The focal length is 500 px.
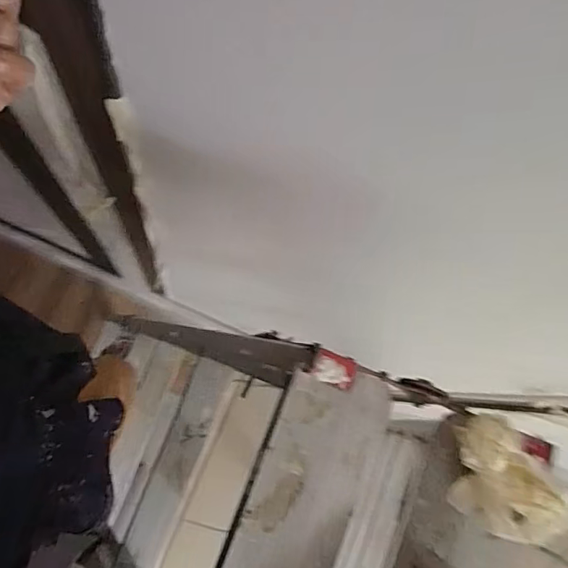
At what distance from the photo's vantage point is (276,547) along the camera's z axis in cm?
35.8

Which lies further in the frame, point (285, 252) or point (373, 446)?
point (285, 252)

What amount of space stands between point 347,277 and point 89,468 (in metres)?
0.474

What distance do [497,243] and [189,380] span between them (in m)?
0.432

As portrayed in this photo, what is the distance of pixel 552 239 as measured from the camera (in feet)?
2.139

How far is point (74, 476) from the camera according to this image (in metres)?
0.481

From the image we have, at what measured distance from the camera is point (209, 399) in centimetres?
61.4

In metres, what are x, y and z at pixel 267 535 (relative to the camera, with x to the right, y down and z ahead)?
(-0.014, 0.177, 0.357)

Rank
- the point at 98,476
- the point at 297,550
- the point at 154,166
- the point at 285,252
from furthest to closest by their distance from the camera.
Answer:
the point at 285,252
the point at 154,166
the point at 98,476
the point at 297,550

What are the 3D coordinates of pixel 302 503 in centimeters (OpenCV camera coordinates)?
(1.0, 15.9, 36.8)

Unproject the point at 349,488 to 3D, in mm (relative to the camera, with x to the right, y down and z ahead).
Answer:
(46, 152, 383)

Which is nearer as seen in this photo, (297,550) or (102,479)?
(297,550)

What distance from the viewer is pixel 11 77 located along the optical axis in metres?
0.261

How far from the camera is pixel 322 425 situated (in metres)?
0.380

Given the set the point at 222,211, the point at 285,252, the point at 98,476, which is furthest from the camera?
the point at 285,252

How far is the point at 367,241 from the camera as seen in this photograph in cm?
73.3

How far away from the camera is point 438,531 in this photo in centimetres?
37.5

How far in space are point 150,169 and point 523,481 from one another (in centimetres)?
54.4

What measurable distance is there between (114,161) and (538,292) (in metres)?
0.618

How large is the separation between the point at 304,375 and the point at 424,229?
389 millimetres

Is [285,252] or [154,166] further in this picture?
[285,252]

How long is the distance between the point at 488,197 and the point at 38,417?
1.845ft

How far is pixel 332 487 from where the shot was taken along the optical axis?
1.240ft
